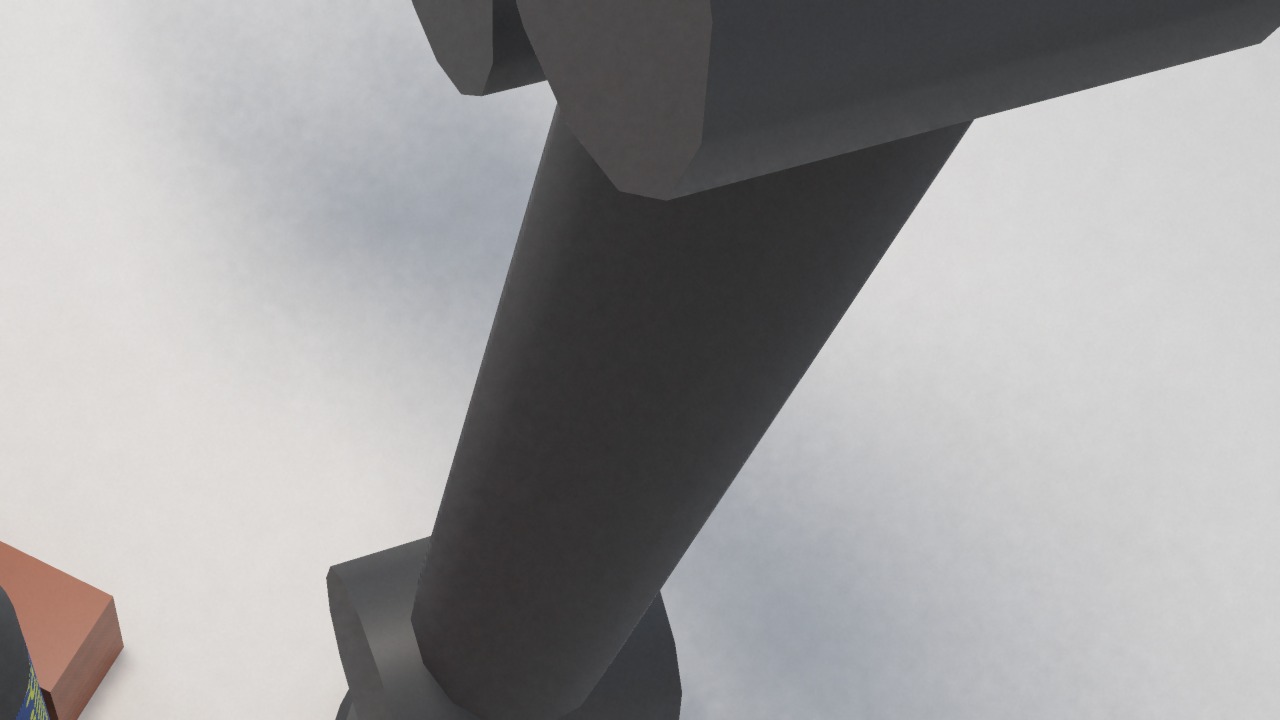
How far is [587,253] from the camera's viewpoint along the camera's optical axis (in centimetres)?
33.9

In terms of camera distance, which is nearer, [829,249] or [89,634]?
[829,249]

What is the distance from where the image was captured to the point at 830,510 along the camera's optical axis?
81.7cm

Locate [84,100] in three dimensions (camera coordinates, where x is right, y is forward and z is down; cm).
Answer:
(-22.6, 86.7, -10.6)

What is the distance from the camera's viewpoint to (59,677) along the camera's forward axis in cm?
69.9

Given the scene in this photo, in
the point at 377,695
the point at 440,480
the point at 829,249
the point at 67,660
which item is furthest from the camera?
the point at 440,480

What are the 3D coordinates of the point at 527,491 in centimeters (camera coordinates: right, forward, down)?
(-2.3, 43.3, 2.7)

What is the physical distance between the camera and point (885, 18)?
233 millimetres

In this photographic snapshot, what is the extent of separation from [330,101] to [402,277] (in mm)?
90

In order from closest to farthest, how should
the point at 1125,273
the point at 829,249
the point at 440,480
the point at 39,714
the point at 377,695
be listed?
the point at 829,249 < the point at 377,695 < the point at 39,714 < the point at 440,480 < the point at 1125,273

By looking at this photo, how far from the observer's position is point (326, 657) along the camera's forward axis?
0.762 meters

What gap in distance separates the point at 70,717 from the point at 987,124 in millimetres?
454

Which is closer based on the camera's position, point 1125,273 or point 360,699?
point 360,699

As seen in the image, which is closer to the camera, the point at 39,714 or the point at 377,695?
the point at 377,695

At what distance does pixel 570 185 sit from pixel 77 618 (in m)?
0.432

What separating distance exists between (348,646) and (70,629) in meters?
0.126

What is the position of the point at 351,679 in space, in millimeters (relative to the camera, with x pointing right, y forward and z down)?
(-88, 649, 98)

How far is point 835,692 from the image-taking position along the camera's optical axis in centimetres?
78.0

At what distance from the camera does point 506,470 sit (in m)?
0.435

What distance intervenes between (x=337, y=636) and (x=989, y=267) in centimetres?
35.3

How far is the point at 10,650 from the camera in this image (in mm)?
600

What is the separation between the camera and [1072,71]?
0.258 metres

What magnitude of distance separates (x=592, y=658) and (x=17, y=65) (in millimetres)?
455
